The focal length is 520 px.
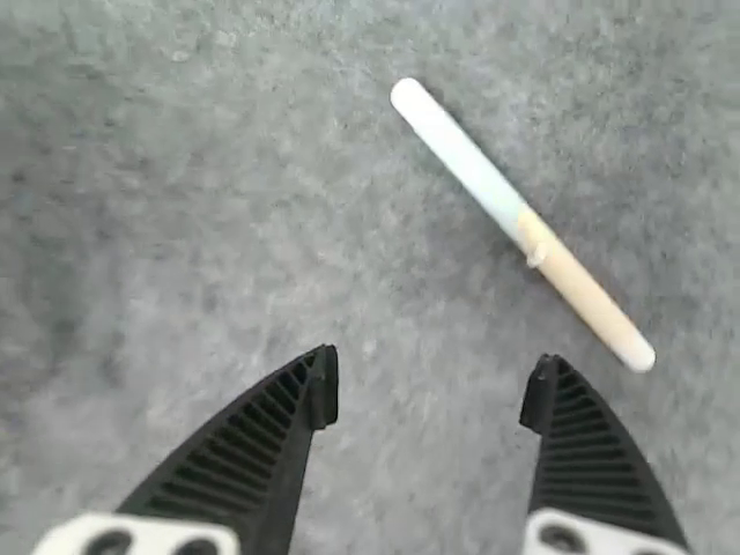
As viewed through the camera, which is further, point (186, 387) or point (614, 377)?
point (614, 377)

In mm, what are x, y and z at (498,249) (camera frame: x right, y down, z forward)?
(45, -11, 199)

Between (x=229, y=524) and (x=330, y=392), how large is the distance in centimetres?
4.6

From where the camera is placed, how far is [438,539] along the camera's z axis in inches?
8.31

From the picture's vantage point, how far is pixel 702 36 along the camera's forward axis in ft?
0.652

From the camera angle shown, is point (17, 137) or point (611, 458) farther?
point (17, 137)

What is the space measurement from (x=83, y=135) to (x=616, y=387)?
219 millimetres

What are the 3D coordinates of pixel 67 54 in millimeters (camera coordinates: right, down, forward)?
(-104, -74, 173)

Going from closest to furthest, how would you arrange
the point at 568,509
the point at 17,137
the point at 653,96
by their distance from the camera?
the point at 568,509 → the point at 17,137 → the point at 653,96

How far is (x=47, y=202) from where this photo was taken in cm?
17.7

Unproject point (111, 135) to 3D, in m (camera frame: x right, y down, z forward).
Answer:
(-0.091, -0.048, 0.177)

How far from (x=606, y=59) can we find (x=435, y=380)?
0.137 meters

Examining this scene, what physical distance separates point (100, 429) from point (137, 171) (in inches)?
3.66

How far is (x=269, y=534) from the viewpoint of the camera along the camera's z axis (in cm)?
8.2

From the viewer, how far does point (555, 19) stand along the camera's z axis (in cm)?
19.1

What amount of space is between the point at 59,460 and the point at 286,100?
0.152 m

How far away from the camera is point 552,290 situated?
0.203 m

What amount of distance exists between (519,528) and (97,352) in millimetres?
177

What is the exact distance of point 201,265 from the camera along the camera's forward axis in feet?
0.609

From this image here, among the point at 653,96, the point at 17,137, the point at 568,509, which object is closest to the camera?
the point at 568,509

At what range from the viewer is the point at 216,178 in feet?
0.600

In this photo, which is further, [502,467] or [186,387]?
[502,467]

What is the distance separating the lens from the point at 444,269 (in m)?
0.197
